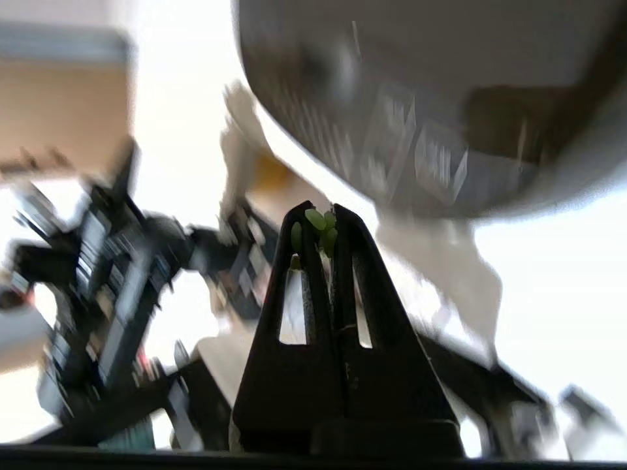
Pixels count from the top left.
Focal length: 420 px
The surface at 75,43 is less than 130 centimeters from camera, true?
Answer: Yes.
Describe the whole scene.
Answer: A black two-fingered gripper reaches up from the bottom, with small green bits at its fingertips. A large, shiny grey rounded appliance with pale panel markings fills the upper right. Blurry black mechanical equipment stands on the left against a very bright white background.
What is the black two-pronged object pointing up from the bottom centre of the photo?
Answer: A robot gripper
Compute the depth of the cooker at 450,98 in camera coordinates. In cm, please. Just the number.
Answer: 15.9
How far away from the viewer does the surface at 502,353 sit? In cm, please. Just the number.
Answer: 37.8
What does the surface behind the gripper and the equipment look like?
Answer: Bright white
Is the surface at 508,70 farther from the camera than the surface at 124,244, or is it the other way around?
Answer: surface at 124,244
